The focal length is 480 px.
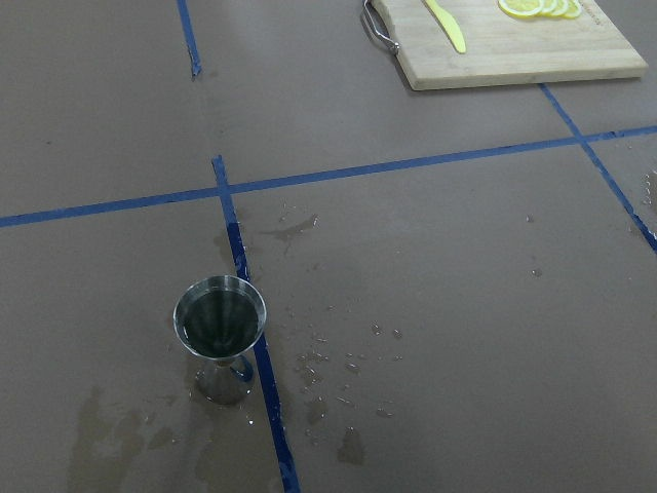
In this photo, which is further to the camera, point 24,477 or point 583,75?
point 583,75

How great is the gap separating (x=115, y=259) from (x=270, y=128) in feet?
0.645

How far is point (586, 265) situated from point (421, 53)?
11.51 inches

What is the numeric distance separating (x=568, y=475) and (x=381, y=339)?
167 mm

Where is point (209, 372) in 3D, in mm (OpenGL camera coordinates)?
(-85, -88, -342)

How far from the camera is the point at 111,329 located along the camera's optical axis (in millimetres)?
355

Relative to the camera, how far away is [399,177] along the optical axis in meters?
0.472

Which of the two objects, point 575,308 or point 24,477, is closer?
point 24,477

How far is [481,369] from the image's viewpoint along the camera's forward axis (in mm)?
381

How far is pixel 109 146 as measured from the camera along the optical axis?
44.0 cm

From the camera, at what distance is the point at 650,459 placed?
36.4cm

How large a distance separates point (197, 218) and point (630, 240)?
0.419m

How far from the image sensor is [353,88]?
1.731 feet

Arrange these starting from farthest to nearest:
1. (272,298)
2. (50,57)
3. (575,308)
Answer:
(50,57) → (575,308) → (272,298)

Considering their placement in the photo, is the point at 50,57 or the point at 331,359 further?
the point at 50,57

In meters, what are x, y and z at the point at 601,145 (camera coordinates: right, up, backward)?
(0.308, 0.117, -0.539)

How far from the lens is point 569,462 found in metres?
0.354

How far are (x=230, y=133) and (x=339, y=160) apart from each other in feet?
0.362

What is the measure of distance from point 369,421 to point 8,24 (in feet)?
1.773

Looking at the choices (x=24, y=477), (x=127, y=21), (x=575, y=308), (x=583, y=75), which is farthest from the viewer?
(x=583, y=75)

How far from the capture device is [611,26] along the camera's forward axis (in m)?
0.640

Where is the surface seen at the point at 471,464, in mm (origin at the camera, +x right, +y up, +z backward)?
(103, -155, -343)

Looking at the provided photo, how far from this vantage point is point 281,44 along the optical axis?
1.796 ft
